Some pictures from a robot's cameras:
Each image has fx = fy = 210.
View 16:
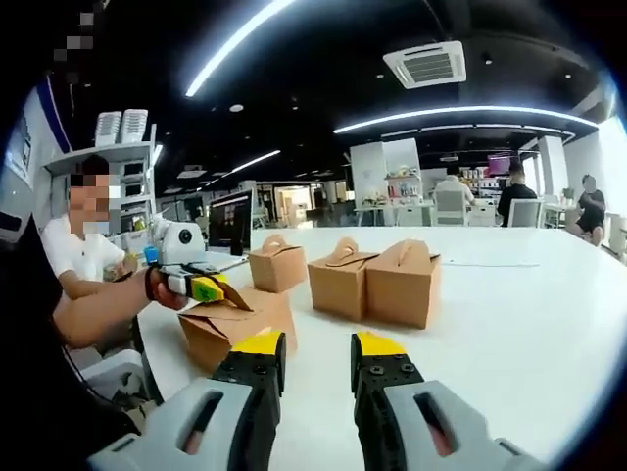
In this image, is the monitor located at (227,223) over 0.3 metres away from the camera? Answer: Yes
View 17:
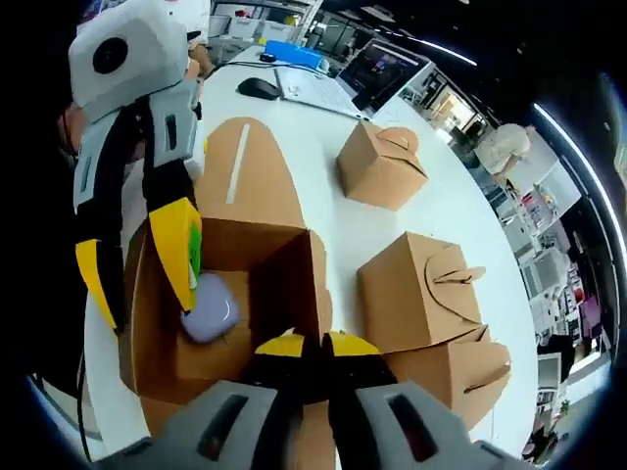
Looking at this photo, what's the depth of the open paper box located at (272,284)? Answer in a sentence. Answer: The distance from the camera to the open paper box located at (272,284) is 0.162 metres.
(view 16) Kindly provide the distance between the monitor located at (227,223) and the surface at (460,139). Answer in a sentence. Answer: The direct distance between the monitor located at (227,223) and the surface at (460,139) works out to 5.892 metres.
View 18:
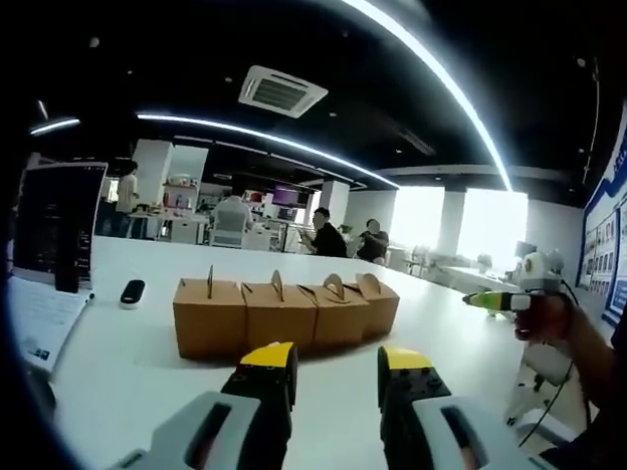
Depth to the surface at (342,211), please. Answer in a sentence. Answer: The estimated depth of the surface at (342,211) from the camera is 5.832 metres.
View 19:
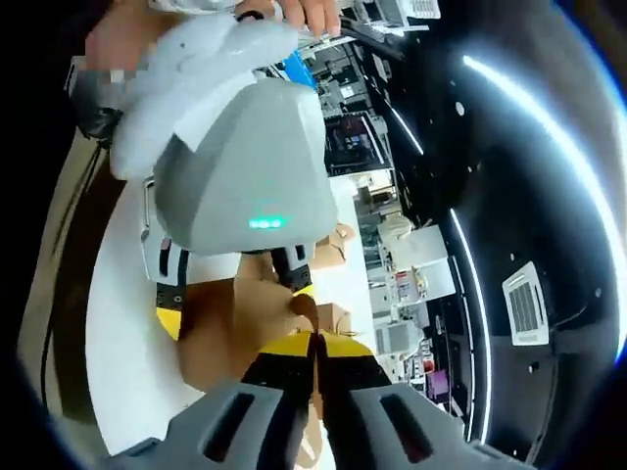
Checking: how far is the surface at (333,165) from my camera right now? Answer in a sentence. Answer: Along the camera's viewing axis, the surface at (333,165) is 0.645 metres out.
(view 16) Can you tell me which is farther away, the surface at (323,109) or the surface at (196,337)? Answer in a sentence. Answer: Looking at the surface at (323,109) and the surface at (196,337), the one further back is the surface at (323,109).
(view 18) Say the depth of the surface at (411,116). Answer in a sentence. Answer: Seen from the camera, the surface at (411,116) lies at a depth of 2.495 metres.
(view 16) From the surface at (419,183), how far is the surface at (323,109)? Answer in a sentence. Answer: The segment joining the surface at (419,183) and the surface at (323,109) has a length of 2.289 metres.
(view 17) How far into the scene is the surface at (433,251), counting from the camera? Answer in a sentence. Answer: The estimated depth of the surface at (433,251) from the camera is 0.162 metres.
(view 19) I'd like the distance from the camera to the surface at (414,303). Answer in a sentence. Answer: The range from the camera to the surface at (414,303) is 3.524 metres.
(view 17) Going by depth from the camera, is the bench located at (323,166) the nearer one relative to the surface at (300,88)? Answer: Yes
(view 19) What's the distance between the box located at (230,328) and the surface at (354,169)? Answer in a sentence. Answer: In the real scene, the box located at (230,328) and the surface at (354,169) are separated by 0.602 metres, point to point.
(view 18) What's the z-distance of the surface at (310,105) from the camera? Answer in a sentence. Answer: Looking through the camera, the surface at (310,105) is about 2.336 metres away.
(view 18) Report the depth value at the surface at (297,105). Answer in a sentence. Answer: The photo places the surface at (297,105) at a depth of 2.361 metres.
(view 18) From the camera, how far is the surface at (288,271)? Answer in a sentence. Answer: The z-distance from the camera to the surface at (288,271) is 0.787 metres.
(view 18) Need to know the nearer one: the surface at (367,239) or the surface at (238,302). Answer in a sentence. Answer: Comparing the surface at (367,239) and the surface at (238,302), the smaller distance from the camera belongs to the surface at (238,302).
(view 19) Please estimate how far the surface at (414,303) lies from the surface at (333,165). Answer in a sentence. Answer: The Euclidean distance from the surface at (414,303) to the surface at (333,165) measures 3.749 metres.
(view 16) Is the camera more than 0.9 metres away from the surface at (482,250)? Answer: No
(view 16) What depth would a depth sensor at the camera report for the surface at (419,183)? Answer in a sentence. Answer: The camera is separated from the surface at (419,183) by 3.541 metres.
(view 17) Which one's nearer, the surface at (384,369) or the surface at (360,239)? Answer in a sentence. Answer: Checking the surface at (384,369) against the surface at (360,239), the one with less depth is the surface at (384,369).
